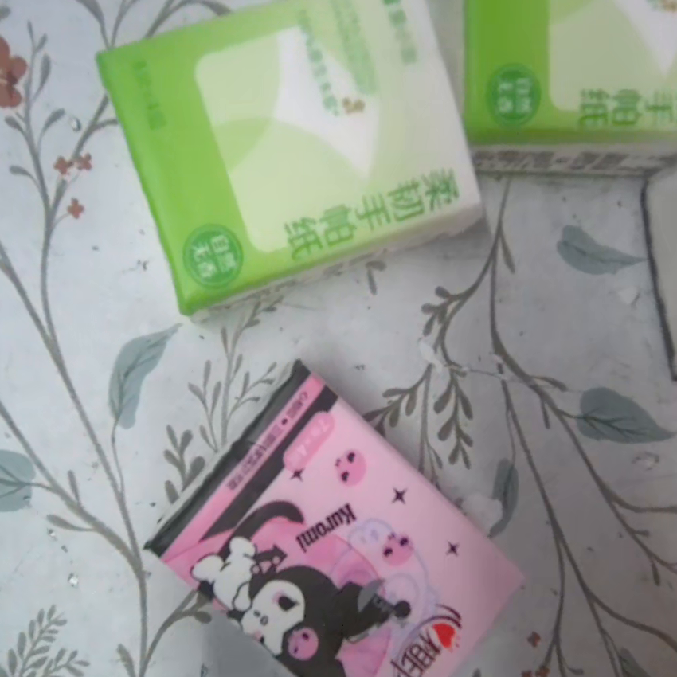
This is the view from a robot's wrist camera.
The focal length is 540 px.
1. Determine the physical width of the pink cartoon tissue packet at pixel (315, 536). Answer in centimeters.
I'd say 5.1 cm.
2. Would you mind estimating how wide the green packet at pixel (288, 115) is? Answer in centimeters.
Somewhere near 7.0 cm.
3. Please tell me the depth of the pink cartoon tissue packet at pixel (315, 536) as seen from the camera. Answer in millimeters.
Approximately 120 mm.
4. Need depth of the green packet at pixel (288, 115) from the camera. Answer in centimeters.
Maybe 11.4 cm.
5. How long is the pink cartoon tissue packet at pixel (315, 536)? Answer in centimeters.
I'd put the pink cartoon tissue packet at pixel (315, 536) at 7.2 cm.
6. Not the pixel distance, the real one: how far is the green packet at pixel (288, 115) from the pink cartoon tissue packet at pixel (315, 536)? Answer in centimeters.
It comes to 8.5 cm.
